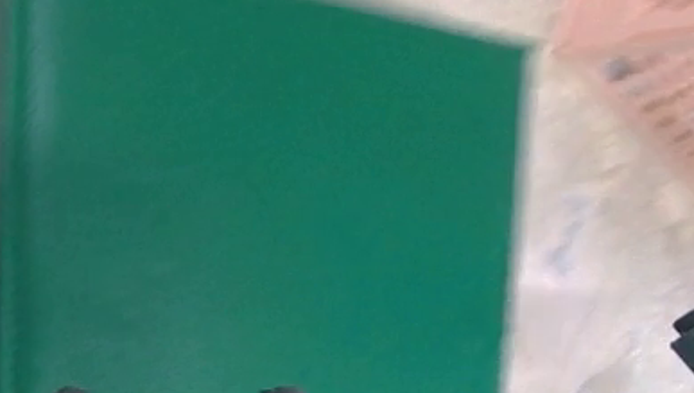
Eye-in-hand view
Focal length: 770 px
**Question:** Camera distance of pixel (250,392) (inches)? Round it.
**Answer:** That's 10 inches.

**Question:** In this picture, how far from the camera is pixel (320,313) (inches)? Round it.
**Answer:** 11 inches, roughly.

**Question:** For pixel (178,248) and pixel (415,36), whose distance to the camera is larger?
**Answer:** That would be pixel (415,36).

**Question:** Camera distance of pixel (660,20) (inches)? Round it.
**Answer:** Around 19 inches.

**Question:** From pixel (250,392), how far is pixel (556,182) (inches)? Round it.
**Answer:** Approximately 13 inches.

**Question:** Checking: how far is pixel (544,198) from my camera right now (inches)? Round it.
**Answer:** It's about 20 inches away.

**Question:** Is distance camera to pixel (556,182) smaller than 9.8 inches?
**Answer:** no

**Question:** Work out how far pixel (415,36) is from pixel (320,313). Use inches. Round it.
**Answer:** Around 4 inches.

